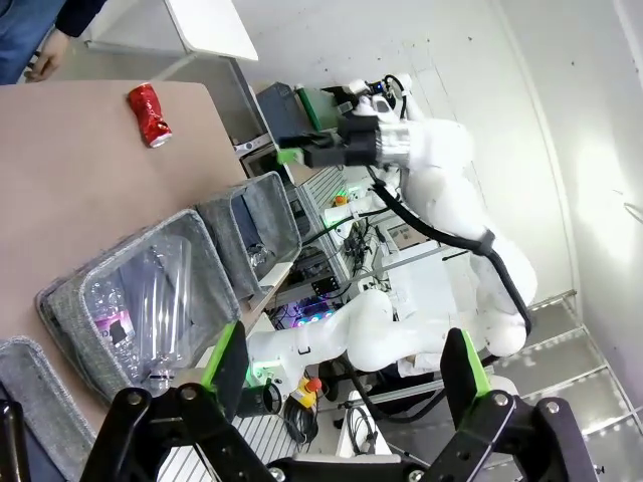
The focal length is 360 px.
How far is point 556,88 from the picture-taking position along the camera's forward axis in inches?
88.84

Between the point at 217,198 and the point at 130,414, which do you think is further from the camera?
the point at 217,198

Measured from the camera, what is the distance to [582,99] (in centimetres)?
192.5

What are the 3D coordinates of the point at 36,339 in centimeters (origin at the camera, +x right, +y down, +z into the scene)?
(-35.3, 11.6, 34.3)

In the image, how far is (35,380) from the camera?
0.29m

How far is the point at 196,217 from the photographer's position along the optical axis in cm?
56.6

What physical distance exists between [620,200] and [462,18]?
6.847ft

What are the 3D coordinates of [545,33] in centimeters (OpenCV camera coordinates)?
(166.5, -158.5, 202.2)

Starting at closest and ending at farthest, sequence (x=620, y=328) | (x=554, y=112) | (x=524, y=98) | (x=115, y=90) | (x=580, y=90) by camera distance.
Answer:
1. (x=115, y=90)
2. (x=580, y=90)
3. (x=620, y=328)
4. (x=554, y=112)
5. (x=524, y=98)

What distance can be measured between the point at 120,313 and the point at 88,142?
11.47 inches

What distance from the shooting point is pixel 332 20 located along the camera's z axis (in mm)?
3011

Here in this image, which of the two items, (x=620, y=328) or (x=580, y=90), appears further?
(x=620, y=328)

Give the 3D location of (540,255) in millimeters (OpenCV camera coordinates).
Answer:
(2220, 96, 3256)

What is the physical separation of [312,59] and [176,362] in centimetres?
334.5

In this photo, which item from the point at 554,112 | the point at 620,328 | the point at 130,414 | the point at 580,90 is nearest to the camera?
the point at 130,414

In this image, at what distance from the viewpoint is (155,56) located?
2.10 meters

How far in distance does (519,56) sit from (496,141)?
85.0 cm

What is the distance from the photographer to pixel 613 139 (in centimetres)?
169.8

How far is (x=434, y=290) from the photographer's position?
2039 mm

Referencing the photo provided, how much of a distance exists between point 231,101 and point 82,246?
289.4cm

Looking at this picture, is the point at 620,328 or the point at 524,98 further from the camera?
the point at 524,98

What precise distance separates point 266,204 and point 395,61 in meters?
2.76

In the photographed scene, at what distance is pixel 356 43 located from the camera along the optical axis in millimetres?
3058
